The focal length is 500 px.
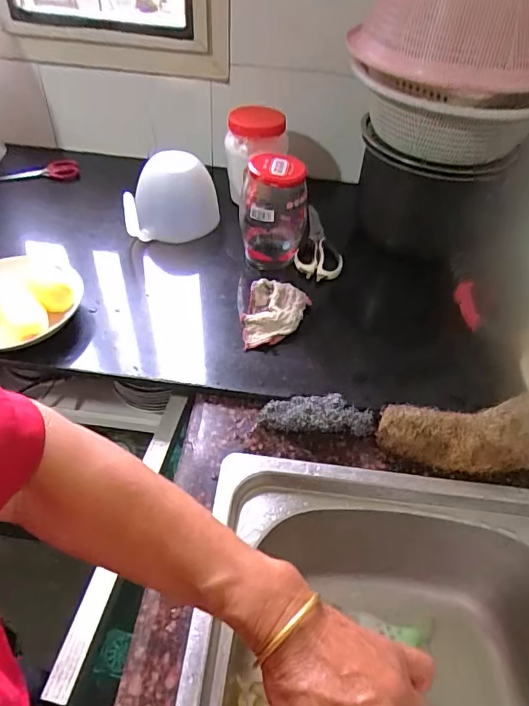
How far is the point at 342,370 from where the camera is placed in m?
0.626

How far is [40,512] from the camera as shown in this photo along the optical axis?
0.308 m

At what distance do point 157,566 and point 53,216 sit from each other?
0.767 metres

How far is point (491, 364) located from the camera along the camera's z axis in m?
0.667

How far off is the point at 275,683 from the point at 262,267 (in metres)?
0.588

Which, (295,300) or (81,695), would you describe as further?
(295,300)

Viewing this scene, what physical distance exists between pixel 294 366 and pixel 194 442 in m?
0.157

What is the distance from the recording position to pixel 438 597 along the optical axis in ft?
2.064

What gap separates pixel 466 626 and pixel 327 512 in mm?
244

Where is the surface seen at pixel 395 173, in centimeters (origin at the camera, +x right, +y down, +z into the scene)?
(20.6, -28.3, 78.3)

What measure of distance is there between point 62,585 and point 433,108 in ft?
3.905

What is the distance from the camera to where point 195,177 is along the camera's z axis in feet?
2.716

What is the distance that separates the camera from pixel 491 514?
0.541 m

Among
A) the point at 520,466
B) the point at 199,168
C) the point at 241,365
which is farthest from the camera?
the point at 199,168

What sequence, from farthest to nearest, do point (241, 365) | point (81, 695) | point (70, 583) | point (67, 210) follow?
1. point (70, 583)
2. point (67, 210)
3. point (241, 365)
4. point (81, 695)

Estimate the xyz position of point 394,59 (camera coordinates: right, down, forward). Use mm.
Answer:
(168, -380, 642)

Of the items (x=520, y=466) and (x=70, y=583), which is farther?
(x=70, y=583)

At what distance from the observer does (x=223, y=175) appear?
1.021 meters

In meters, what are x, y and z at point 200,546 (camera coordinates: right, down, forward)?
(-0.041, 0.122, 0.313)

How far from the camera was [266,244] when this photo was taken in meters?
0.802

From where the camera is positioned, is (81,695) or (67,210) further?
(67,210)

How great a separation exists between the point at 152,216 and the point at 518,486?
2.561 feet

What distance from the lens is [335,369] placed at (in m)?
0.630
